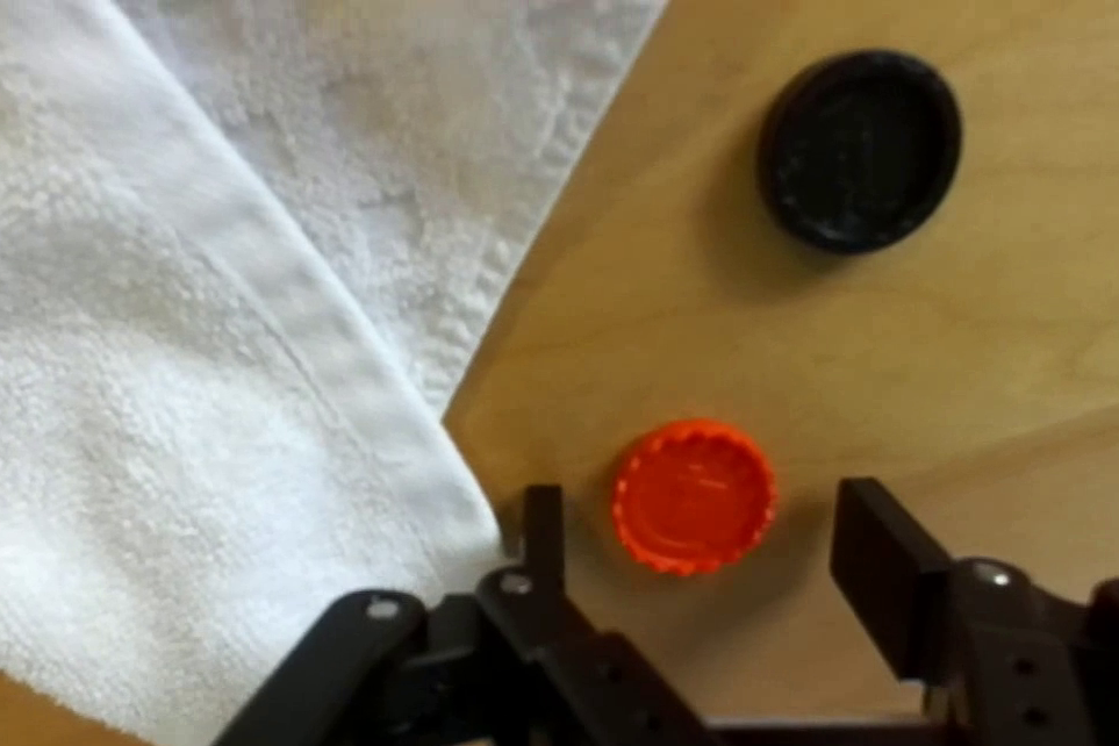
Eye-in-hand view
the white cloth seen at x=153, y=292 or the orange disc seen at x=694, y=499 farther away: The orange disc.
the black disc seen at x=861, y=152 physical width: 3.1 cm.
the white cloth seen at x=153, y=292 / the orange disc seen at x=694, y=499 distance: 9.9 cm.
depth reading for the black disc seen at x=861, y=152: 13.4 cm.
